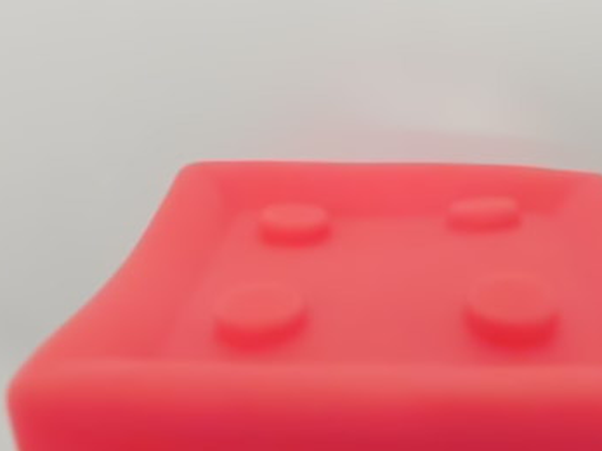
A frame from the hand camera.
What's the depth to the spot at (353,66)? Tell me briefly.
Maybe 13.0 centimetres.
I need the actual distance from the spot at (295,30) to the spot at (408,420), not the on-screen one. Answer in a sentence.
I get 7.6 centimetres.
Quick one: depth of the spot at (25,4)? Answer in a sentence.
The camera is 13.3 centimetres from the spot at (25,4).
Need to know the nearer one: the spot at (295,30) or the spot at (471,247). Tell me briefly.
the spot at (471,247)
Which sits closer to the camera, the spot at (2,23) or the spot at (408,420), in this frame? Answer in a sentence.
The spot at (408,420) is closest.
